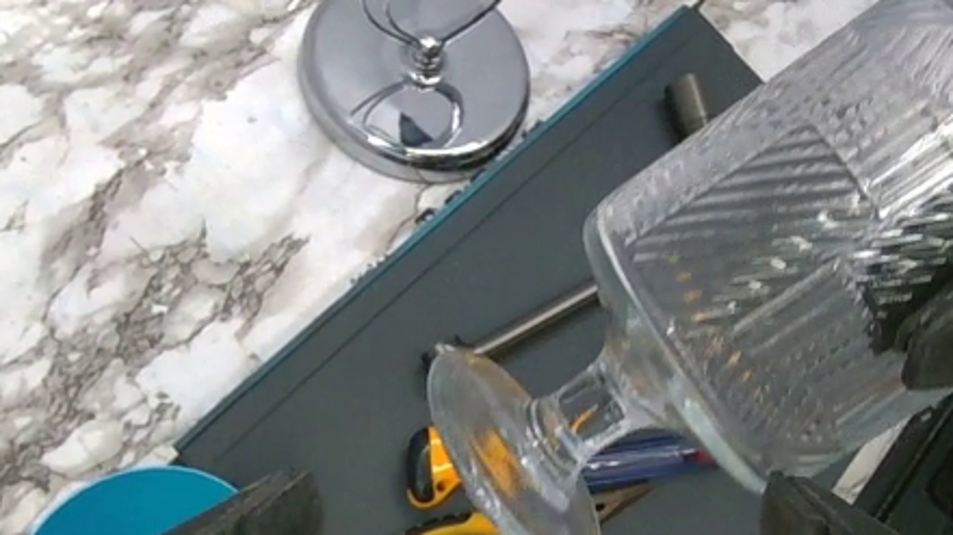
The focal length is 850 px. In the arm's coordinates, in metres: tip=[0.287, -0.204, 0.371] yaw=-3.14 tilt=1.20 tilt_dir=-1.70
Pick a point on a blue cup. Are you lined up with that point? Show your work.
Blue cup: pixel (120, 512)
Going straight down, the gripper lands at: (517, 507)
Offset right in the image ≈ -0.101 m
Offset up in the image ≈ 0.021 m
Image right, in the arm's axes = (cos(yaw), sin(yaw)) = (cos(-3.14), sin(-3.14)) = (-1.000, -0.002)
Image up, in the arm's axes = (-sin(yaw), cos(yaw)) = (0.002, -1.000)
Move = offset right × image right + offset up × image up = -0.101 × (-1.000, -0.002) + 0.021 × (0.002, -1.000) = (0.101, -0.021) m
Target = tip + move = (0.287, -0.204) + (0.101, -0.021) = (0.388, -0.225) m
Distance to move = √(0.101² + (-0.021)²) = 0.103 m
Lined up (within 0.02 m)? 0.103 ≥ 0.02, so no
